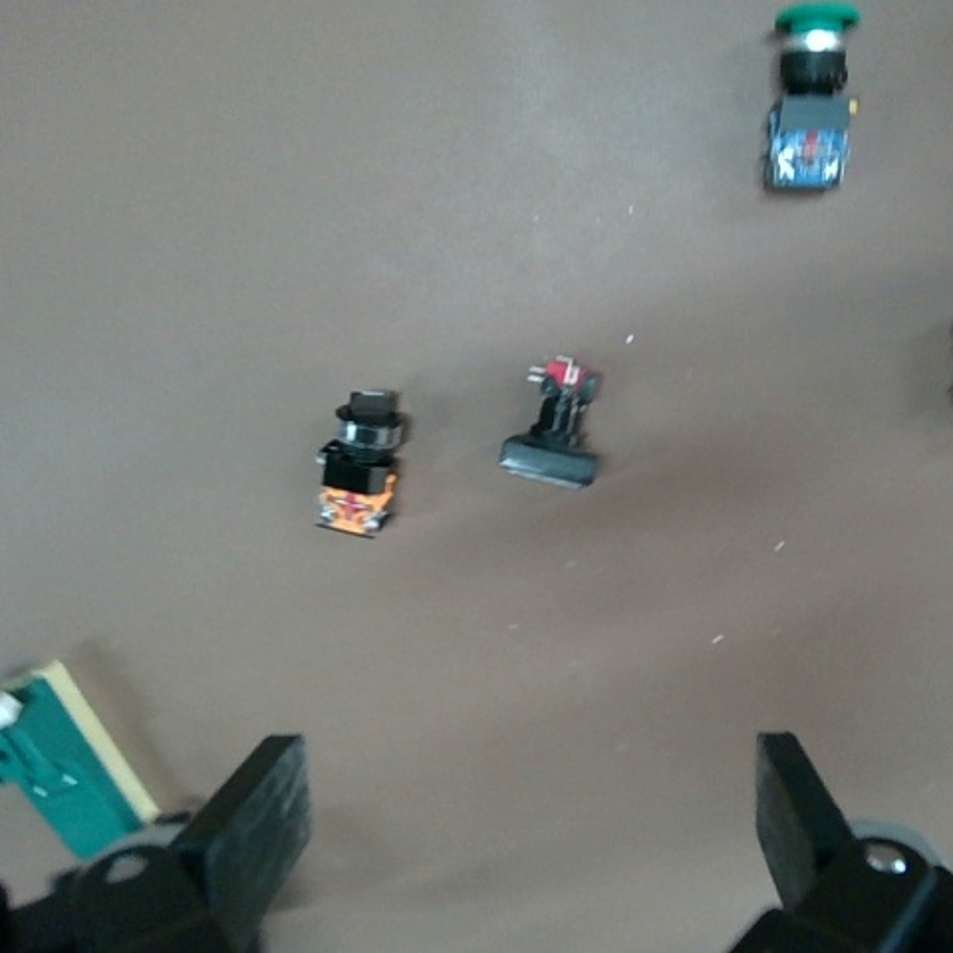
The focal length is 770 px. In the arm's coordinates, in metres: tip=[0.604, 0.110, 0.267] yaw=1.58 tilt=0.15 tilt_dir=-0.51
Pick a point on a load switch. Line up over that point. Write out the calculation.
Load switch: pixel (42, 763)
Spot straight below the gripper: (591, 479)
Error right in the image ≈ -0.325 m
Error up in the image ≈ -0.168 m
Image right, in the arm's axes = (cos(yaw), sin(yaw)) = (cos(1.58), sin(1.58)) = (-0.009, 1.000)
Image up, in the arm's axes = (-sin(yaw), cos(yaw)) = (-1.000, -0.009)
Move = error right × image right + error up × image up = -0.325 × (-0.009, 1.000) + (-0.168) × (-1.000, -0.009) = (0.171, -0.323) m
Goal = tip + move = (0.604, 0.110) + (0.171, -0.323) = (0.775, -0.213) m
Length of the move = √(0.171² + (-0.323)²) = 0.365 m
Lined up already (within 0.02 m)? 0.365 ≥ 0.02, so no
